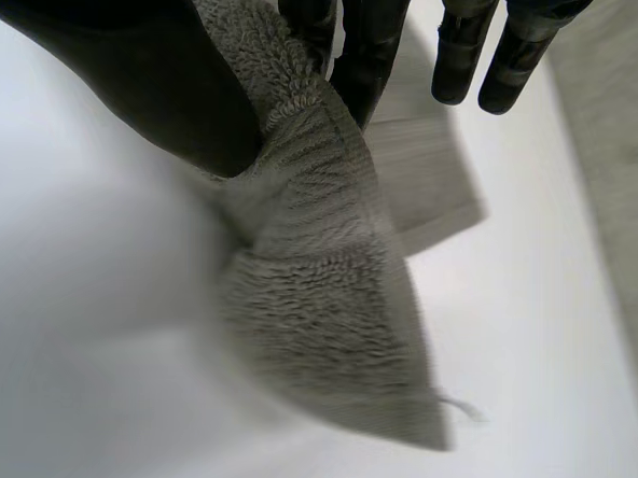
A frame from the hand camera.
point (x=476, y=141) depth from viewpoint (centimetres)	43.7
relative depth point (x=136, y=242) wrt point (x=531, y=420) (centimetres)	-17.4
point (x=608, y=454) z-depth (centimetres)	46.6
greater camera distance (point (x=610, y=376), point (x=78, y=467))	point (x=610, y=376)
